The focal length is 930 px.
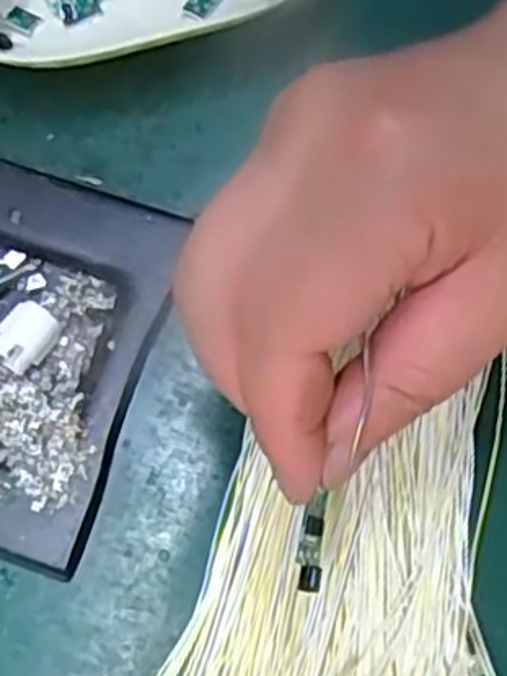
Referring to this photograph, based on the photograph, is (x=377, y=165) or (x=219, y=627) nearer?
(x=377, y=165)

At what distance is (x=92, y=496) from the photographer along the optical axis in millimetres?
235

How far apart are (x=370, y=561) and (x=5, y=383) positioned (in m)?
0.105

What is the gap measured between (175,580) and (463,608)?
0.074 metres

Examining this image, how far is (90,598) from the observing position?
0.784 ft

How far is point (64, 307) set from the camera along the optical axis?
0.253 meters

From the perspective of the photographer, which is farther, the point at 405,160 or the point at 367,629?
the point at 367,629

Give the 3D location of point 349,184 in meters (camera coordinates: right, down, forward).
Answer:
(0.017, -0.027, 0.164)

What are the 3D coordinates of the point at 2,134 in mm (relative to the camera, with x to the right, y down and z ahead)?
(-75, -61, 273)

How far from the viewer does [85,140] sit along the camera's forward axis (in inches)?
10.76

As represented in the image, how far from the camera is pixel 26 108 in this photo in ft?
0.899

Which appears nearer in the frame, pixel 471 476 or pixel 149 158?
pixel 471 476

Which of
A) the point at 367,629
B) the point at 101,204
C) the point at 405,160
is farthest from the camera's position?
the point at 101,204

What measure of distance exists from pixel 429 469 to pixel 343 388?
6.6cm

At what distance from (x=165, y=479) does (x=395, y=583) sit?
0.065 meters

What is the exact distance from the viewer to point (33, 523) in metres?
0.232

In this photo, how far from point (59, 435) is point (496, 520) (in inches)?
4.71

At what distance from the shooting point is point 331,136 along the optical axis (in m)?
0.166

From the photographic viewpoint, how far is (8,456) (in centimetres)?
23.7

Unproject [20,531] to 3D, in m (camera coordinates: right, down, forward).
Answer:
(-0.058, 0.048, 0.231)

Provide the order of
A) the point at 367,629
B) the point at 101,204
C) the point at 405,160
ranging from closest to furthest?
1. the point at 405,160
2. the point at 367,629
3. the point at 101,204

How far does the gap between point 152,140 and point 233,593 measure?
133mm

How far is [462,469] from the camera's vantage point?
24.6 centimetres
